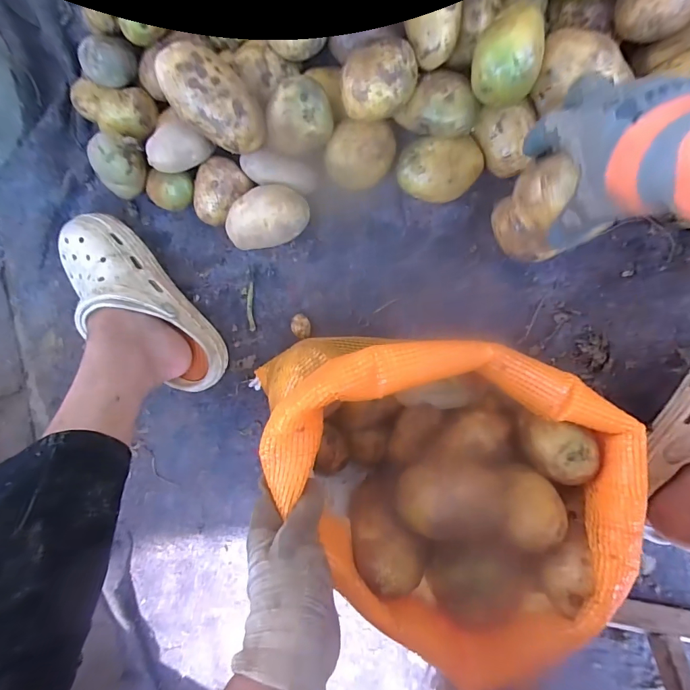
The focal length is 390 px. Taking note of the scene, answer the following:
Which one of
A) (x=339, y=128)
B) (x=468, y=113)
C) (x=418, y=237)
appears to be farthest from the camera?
(x=418, y=237)

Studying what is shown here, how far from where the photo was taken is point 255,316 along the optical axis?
1.648ft

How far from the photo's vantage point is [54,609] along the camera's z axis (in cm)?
26.1

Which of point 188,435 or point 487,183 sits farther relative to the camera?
point 188,435

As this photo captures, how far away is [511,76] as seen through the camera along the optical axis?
1.108ft

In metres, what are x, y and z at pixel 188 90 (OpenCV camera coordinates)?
(-0.152, -0.246, 0.380)

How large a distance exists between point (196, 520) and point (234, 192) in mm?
429

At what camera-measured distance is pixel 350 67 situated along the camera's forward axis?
1.203ft

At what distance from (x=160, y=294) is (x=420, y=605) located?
1.411ft

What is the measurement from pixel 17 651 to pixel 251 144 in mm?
455

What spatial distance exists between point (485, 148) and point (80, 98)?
480 mm

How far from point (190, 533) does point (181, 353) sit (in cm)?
25.2

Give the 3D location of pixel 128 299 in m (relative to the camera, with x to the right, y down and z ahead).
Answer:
(-0.242, -0.051, 0.437)

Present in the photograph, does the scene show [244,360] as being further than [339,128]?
Yes

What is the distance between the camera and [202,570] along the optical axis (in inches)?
20.93

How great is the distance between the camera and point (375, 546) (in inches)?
12.98

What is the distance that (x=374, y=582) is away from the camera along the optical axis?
0.311m

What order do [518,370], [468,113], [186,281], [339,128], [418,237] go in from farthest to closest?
[186,281] → [418,237] → [339,128] → [468,113] → [518,370]

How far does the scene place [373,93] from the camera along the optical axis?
0.369 m

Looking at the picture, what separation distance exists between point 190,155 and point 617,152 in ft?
1.310

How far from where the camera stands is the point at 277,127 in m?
0.406

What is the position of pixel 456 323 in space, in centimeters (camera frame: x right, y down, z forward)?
(13.2, -2.6, 46.6)

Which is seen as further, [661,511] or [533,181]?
[661,511]
